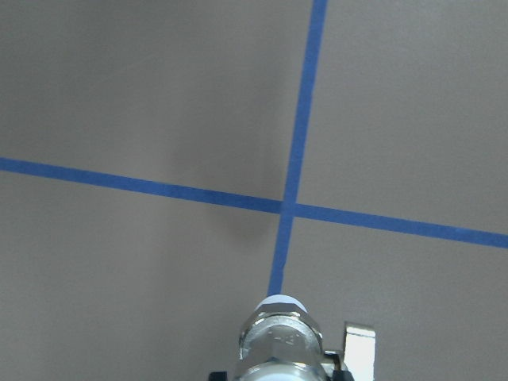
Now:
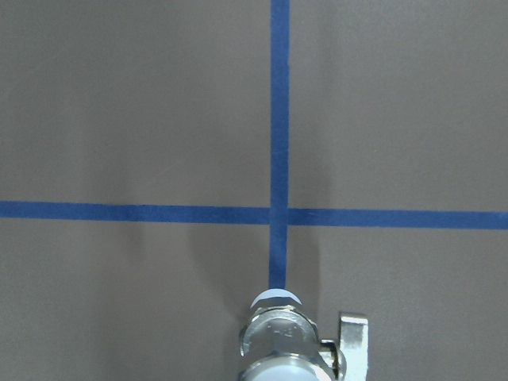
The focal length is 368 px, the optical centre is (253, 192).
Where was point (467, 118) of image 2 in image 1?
[431, 146]
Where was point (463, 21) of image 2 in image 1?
[437, 68]
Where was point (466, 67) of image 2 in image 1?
[435, 105]
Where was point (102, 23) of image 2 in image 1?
[150, 36]
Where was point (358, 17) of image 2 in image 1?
[353, 56]
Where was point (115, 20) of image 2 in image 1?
[160, 35]
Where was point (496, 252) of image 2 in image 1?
[444, 257]
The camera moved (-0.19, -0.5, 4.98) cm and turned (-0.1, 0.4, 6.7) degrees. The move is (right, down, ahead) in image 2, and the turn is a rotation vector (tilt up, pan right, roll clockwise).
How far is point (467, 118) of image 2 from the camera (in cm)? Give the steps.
Match in image 1: (431, 146)
Lens distortion: small
Without the rotation = (431, 146) rotated by (0.1, -0.4, -6.7) degrees = (421, 125)
Shift in x = 421 - 467 = -46 px
Pixels from centre = 421 - 253 = 168 px
Depth = (focal length * move right - pixels from centre * move ahead) / shift = (368 * (-0.19) - 168 * 4.98) / (-46) = (-69.92 - 836.64) / (-46) = -906.56 / (-46) = 19.7 cm
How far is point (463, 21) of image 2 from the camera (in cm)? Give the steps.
Match in image 1: (437, 68)
Lens distortion: small
Without the rotation = (437, 68) rotated by (0.1, -0.4, -6.7) degrees = (418, 47)
Shift in x = 418 - 463 = -45 px
Pixels from centre = 418 - 253 = 165 px
Depth = (focal length * move right - pixels from centre * move ahead) / shift = (368 * (-0.19) - 165 * 4.98) / (-45) = (-69.92 - 821.7) / (-45) = -891.62 / (-45) = 19.8 cm
